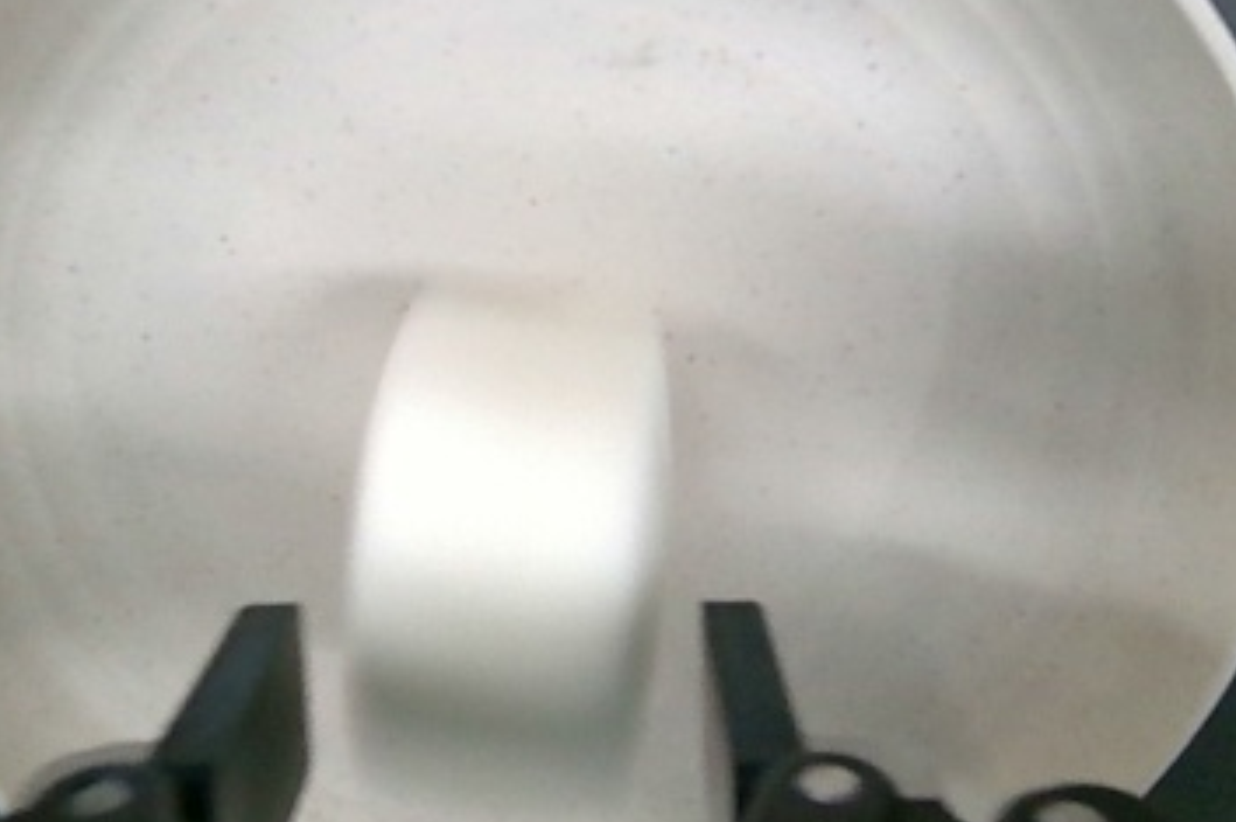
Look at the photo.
Q: The white bun: how wide, in cm?
A: 3.6
Q: Camera distance of the plate, in cm?
A: 18.0
Q: wondering how long the white bun is
(Unit: cm)
A: 5.2
